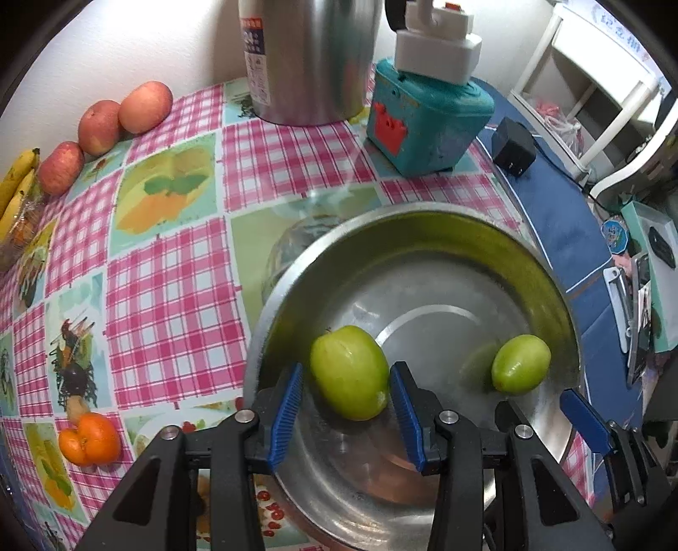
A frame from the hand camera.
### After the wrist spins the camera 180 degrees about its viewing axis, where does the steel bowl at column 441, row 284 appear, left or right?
Left.

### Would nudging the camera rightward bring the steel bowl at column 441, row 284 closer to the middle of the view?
Yes.

